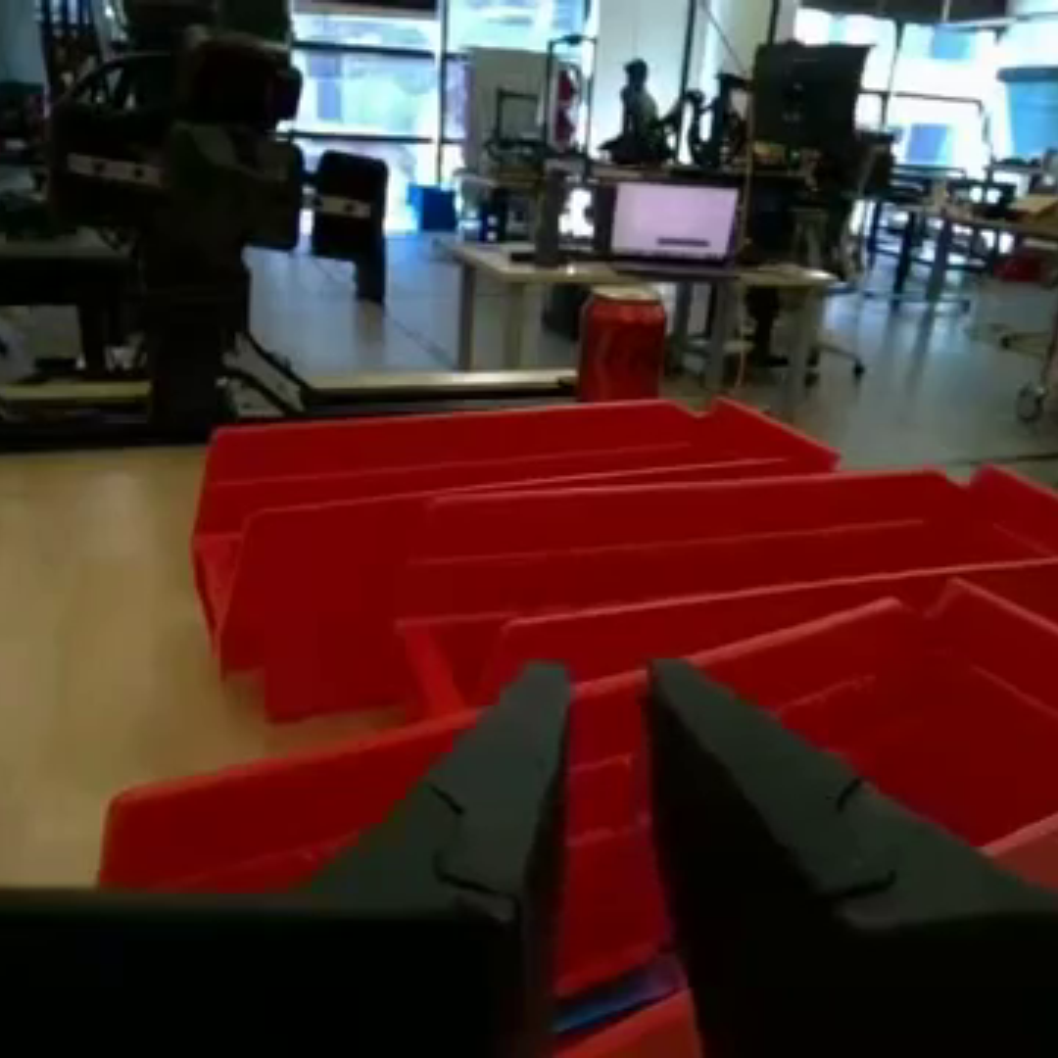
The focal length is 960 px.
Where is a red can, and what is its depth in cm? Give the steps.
Location: (621, 336)
Opposite edges: (580, 343), (665, 343)
Apparent size = 665 - 580 = 85 px
True size ≈ 6.4 cm
Depth = focal length * true size / apparent size = 960 * 6.4 / 85 = 72.3 cm
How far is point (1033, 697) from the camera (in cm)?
30.2
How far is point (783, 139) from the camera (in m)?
3.603
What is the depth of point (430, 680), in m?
0.343
